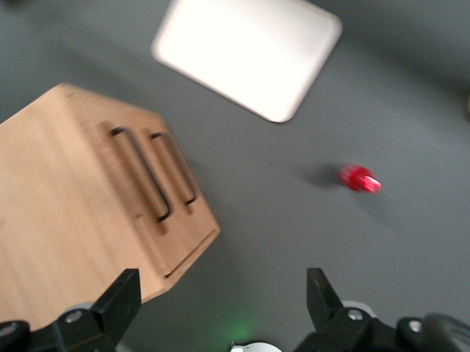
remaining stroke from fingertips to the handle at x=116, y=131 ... 13.0 inches.
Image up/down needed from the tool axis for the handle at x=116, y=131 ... Up.
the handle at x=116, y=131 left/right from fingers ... 7.7 inches to the left.
